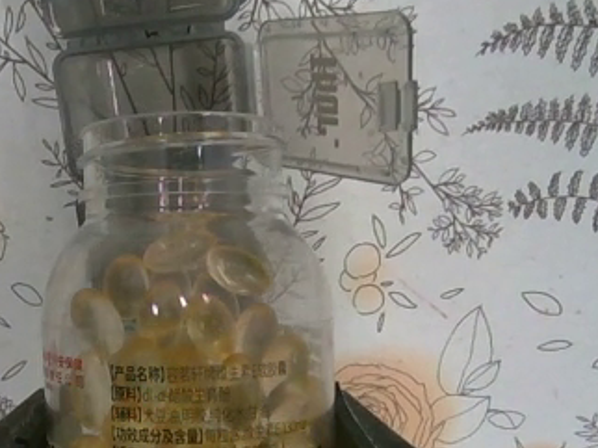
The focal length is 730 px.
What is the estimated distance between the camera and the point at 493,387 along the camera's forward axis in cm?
20.2

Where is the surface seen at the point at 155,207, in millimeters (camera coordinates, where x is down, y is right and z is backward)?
(-3, -23, -113)

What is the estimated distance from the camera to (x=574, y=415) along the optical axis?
0.682ft

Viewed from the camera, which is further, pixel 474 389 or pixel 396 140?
pixel 474 389

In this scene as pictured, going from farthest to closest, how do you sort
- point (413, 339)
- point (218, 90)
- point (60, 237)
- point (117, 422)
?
point (413, 339)
point (60, 237)
point (218, 90)
point (117, 422)

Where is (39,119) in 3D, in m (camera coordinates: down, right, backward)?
(-0.024, -0.060, -0.165)

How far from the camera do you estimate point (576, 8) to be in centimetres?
17.9

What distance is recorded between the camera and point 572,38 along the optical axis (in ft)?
0.59

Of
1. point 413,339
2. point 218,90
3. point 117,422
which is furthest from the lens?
point 413,339

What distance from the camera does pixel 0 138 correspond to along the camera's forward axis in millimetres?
165

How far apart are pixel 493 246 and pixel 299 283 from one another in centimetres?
8.6

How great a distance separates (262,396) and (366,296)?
0.277ft

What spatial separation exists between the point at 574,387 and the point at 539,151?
67mm

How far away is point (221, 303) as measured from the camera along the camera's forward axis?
108 mm

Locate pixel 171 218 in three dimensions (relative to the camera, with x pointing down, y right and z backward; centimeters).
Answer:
(-0.1, -2.0, -11.3)

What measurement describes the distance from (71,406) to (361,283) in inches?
3.76

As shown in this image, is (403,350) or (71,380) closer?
(71,380)

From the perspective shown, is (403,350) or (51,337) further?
(403,350)

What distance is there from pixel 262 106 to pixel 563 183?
8.3 cm

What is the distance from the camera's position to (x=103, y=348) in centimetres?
10.6

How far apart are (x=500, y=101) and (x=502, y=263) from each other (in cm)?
4.0

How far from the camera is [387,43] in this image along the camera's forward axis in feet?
0.40

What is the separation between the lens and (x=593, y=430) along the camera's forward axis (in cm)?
21.0
